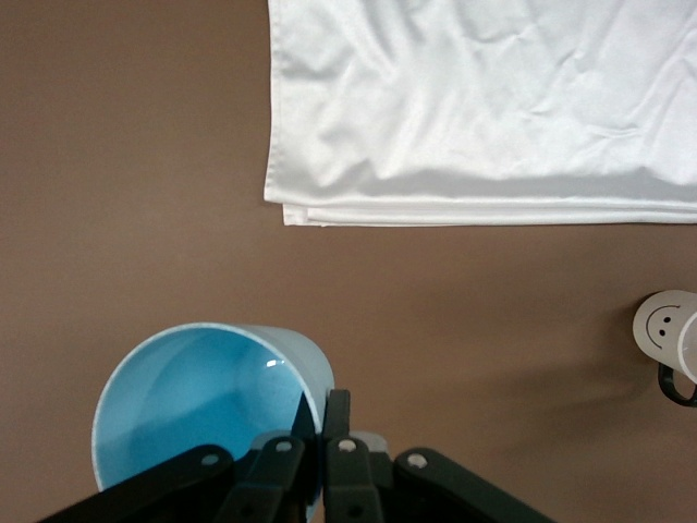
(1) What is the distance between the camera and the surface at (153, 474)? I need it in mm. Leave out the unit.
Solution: 103
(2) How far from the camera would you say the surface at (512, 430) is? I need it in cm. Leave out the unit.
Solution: 52.5
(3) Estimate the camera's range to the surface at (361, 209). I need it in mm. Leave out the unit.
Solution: 500
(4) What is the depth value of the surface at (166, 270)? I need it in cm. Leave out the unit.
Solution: 52.9
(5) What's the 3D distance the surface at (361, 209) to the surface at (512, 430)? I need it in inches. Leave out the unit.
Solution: 13.1
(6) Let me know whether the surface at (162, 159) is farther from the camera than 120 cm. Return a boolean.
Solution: False
